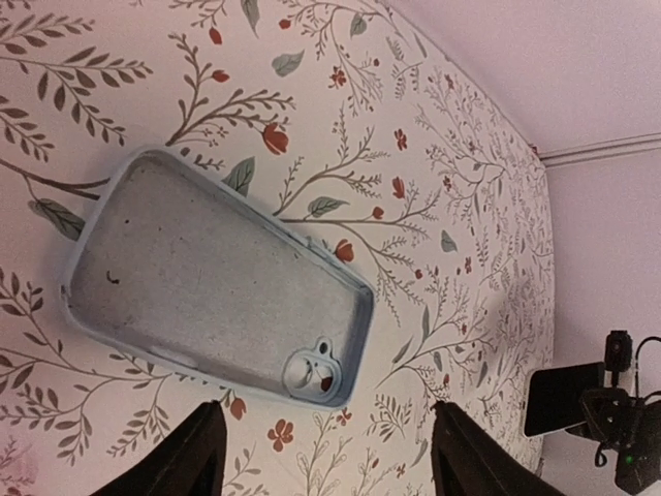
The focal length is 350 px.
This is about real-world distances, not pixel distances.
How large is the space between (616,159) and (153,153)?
868 millimetres

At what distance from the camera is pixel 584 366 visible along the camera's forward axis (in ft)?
0.987

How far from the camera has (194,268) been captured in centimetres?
13.8

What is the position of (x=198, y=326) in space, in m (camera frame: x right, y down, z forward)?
(-0.053, 0.034, 0.137)

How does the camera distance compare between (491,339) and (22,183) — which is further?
(491,339)

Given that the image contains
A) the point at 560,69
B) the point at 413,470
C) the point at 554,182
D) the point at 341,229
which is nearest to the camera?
the point at 341,229

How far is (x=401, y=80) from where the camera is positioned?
10.35 inches

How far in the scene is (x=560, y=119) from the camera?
0.516 meters

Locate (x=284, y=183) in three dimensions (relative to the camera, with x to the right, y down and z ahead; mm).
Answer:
(-21, -30, 175)

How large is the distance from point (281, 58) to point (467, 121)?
0.829 feet

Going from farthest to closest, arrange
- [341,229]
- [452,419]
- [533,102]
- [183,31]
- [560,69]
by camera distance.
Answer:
[533,102]
[560,69]
[341,229]
[183,31]
[452,419]

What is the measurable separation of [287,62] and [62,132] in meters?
0.126

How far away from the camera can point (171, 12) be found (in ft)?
0.434

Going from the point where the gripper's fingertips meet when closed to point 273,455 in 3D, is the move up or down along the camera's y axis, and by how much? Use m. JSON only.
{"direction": "down", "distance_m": 0.055}

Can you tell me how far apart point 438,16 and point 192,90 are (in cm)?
29.6

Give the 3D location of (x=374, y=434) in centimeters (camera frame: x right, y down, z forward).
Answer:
(3.1, 12.6, 20.8)

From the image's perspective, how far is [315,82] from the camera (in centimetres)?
19.5

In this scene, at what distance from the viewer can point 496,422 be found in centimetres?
37.3

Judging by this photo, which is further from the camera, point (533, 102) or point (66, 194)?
point (533, 102)

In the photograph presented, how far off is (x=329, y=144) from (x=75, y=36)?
0.145 m

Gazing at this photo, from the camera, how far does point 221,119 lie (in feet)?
0.496

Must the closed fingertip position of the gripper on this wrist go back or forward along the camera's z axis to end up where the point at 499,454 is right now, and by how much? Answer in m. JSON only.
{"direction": "back", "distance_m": 0.032}

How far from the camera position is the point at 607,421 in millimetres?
281

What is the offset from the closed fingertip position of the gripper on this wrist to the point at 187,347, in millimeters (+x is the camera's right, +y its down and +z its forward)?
(-57, -9, 38)

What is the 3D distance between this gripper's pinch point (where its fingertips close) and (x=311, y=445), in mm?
99

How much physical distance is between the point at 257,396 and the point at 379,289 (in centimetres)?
10.3

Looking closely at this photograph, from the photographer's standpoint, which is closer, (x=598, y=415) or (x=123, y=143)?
(x=123, y=143)
